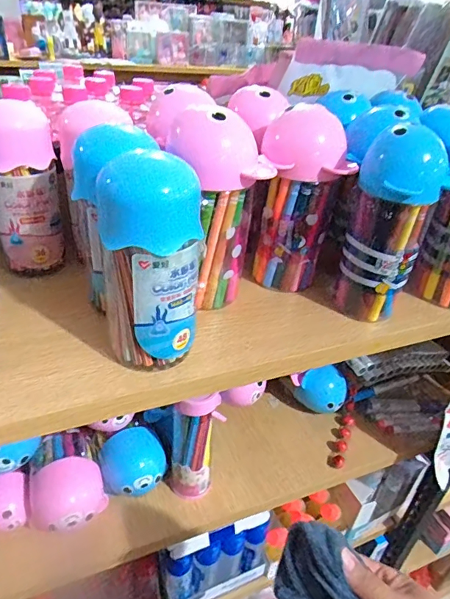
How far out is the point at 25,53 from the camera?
2.02 meters

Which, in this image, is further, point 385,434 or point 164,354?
point 385,434

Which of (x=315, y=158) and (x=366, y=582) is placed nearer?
(x=366, y=582)

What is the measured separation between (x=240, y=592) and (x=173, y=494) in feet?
0.84

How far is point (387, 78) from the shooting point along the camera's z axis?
24.41 inches

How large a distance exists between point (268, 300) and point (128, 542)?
32.2 cm

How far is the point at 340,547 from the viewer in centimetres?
32.4

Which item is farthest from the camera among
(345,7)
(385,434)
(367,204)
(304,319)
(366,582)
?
(345,7)

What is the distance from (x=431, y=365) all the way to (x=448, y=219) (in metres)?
0.30

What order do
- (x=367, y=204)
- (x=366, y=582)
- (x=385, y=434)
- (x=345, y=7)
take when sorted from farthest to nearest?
(x=345, y=7) → (x=385, y=434) → (x=367, y=204) → (x=366, y=582)

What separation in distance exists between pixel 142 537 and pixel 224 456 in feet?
0.49

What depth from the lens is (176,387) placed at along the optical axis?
39.0cm

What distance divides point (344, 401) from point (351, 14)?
95.10 inches

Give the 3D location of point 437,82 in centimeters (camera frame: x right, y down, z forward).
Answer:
(32.6, -33.3, 68.2)

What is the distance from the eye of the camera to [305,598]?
0.32m

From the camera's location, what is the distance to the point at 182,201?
33.7 cm

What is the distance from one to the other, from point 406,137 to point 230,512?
1.537 feet

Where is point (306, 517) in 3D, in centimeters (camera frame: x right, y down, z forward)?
(12.6, 33.7, 68.7)

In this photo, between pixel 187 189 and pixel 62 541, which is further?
pixel 62 541

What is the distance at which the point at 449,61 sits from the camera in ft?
2.16

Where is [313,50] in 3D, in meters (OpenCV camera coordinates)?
(0.109, -0.308, 0.549)

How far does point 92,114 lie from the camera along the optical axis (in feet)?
1.55

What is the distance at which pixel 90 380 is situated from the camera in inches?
15.20
